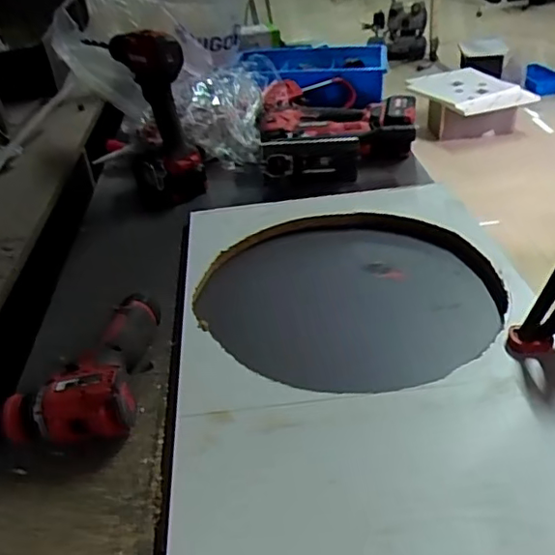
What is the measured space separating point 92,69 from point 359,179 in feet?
1.824

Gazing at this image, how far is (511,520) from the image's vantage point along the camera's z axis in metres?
0.427

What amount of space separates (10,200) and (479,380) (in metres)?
0.644

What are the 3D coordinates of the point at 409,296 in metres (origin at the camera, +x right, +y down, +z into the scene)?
(0.158, 0.023, 0.701)

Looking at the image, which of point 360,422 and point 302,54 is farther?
point 302,54

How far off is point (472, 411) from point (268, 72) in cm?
84.1

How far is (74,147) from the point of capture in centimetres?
98.6

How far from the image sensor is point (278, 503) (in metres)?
0.460

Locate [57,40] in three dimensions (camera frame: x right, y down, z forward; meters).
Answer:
(-0.397, -0.429, 1.058)

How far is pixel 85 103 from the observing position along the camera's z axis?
3.544 feet

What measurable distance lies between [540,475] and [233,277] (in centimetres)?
40.9

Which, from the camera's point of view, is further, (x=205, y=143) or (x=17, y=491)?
(x=205, y=143)

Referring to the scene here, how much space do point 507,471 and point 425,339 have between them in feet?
0.693

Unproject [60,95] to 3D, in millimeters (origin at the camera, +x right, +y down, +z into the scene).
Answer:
(-396, -333, 1069)

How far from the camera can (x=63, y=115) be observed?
1.035 m

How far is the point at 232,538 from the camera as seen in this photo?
440 mm

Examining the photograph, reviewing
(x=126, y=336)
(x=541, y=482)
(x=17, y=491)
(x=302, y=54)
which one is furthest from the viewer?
(x=302, y=54)

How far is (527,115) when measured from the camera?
2.652 metres

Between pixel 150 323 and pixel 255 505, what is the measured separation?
0.841ft

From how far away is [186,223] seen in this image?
0.893 meters

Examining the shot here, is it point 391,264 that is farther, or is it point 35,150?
point 35,150

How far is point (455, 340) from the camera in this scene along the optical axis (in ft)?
2.114

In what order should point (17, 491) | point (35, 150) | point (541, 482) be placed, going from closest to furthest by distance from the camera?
point (541, 482)
point (17, 491)
point (35, 150)
